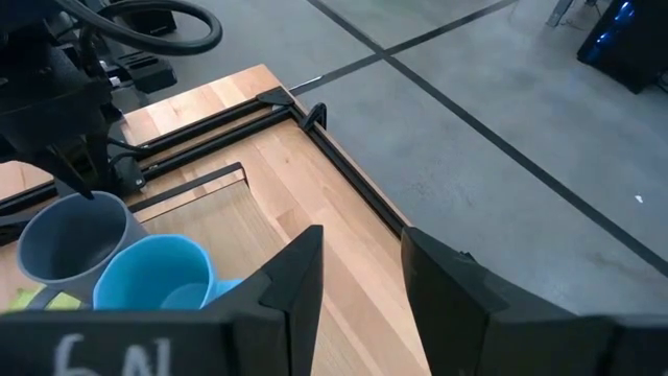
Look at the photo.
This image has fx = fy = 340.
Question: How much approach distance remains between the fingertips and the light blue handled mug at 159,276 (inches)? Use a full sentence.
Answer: To be level with the light blue handled mug at 159,276, the gripper must still advance 6.4 inches.

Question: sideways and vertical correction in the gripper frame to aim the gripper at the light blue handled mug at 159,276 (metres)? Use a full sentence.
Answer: The sideways and vertical offset from the gripper's axis to the light blue handled mug at 159,276 is 0.169 metres to the left and 0.128 metres down.

